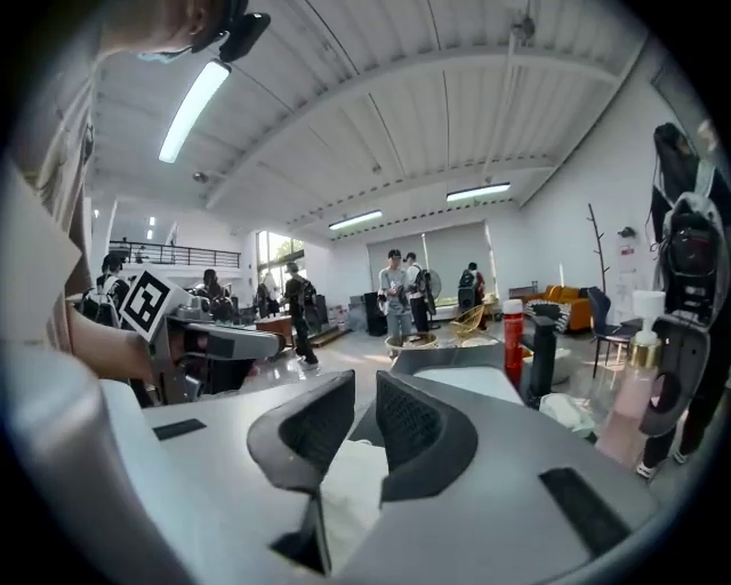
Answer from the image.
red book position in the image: Not in view.
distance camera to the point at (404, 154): 7.0 feet.
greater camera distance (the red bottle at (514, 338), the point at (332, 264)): The point at (332, 264).
